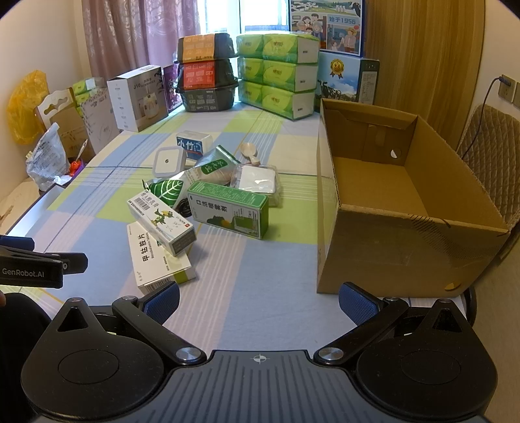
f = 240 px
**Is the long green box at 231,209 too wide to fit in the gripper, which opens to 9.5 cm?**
no

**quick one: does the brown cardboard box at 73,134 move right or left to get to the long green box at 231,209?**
right

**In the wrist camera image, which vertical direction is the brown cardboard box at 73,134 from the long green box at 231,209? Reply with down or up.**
up

